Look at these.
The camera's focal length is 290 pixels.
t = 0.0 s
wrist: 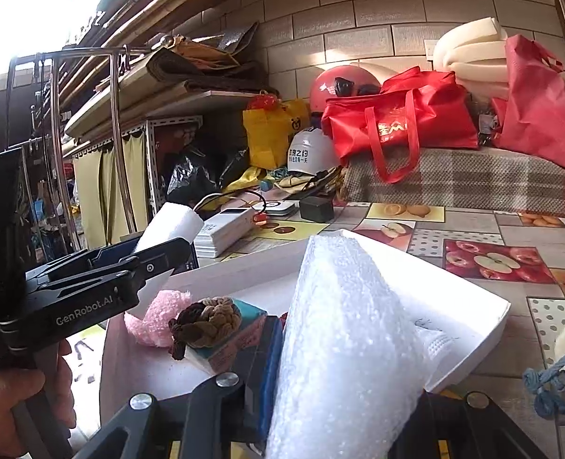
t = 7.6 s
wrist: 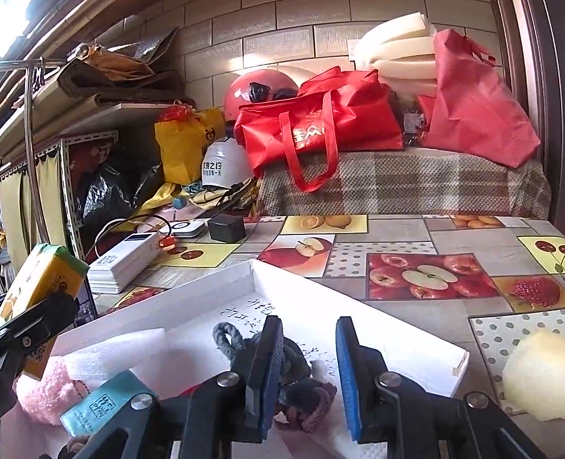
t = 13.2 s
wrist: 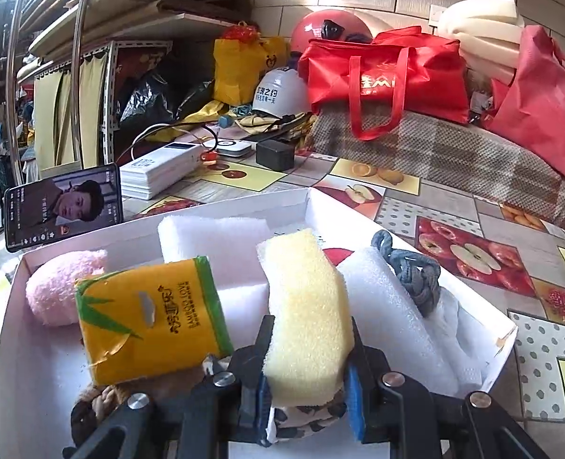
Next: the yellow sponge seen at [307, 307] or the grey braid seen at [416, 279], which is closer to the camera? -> The yellow sponge.
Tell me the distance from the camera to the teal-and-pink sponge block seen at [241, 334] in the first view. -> Roughly 0.221 m.
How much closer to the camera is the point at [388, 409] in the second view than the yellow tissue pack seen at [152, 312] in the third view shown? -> 0.054 m.
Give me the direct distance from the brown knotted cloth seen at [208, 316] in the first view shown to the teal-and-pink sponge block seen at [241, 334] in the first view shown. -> Roughly 0.031 m.
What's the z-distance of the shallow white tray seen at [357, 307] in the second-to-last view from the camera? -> Roughly 0.219 m.
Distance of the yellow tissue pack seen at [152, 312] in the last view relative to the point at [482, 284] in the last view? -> Roughly 0.296 m.
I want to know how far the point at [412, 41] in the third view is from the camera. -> Roughly 0.526 m.
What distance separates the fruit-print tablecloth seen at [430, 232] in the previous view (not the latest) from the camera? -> Roughly 0.445 m.
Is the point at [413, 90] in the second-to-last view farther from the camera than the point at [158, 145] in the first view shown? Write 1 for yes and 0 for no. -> 0
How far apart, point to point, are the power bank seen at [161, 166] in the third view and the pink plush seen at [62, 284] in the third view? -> Roughly 0.258 m.
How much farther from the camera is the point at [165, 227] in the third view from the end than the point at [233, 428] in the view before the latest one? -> 0.136 m.
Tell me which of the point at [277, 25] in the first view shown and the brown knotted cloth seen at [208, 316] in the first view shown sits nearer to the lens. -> The brown knotted cloth seen at [208, 316] in the first view shown.
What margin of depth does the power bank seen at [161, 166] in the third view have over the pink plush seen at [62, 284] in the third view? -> Roughly 0.226 m.
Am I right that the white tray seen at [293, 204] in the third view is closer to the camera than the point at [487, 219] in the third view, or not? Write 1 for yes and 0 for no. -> 1
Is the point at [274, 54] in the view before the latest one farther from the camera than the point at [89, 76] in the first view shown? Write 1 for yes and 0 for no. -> 0
